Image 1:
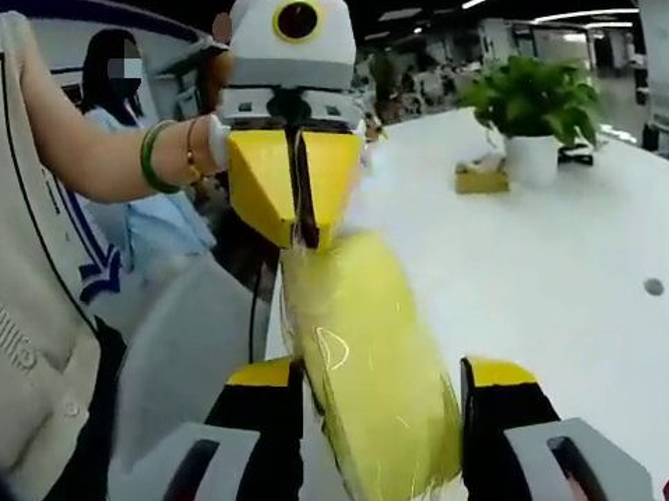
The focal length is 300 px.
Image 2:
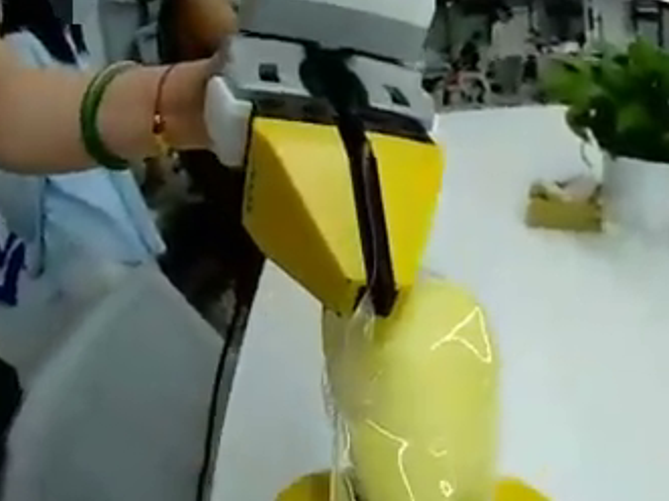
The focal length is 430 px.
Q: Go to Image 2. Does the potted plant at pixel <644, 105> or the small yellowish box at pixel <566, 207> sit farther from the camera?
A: That would be the small yellowish box.
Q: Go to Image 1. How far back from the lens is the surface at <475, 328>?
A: 351 mm from the camera.
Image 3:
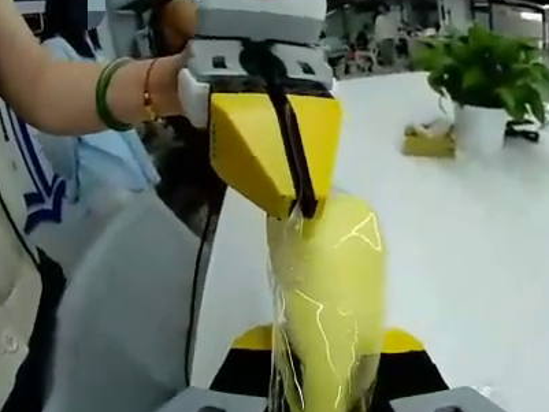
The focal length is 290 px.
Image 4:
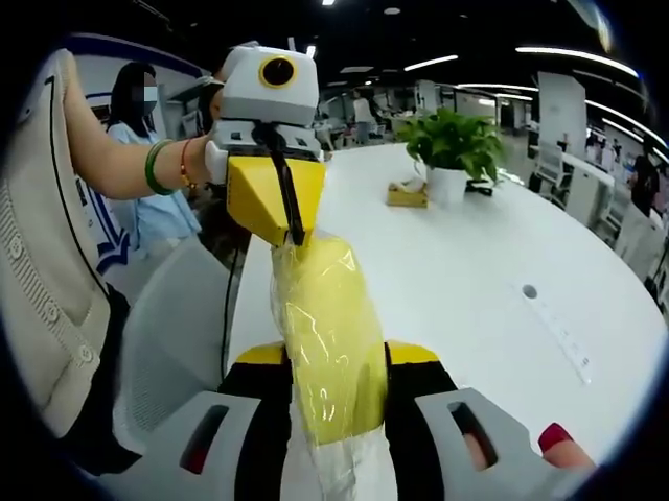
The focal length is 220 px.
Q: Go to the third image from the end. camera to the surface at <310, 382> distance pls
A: Roughly 457 mm from the viewpoint.
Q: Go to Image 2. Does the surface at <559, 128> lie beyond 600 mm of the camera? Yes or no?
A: Yes
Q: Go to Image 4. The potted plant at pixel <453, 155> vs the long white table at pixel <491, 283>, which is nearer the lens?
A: The long white table is the nearer one.
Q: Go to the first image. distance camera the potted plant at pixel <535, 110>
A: Looks like 473 mm.
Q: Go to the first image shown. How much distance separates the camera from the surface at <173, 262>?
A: 967 mm from the camera.
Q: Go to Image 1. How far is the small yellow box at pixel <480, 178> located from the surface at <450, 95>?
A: They're about 5172 mm apart.
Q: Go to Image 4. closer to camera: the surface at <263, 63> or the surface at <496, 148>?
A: Should be the surface at <263, 63>.
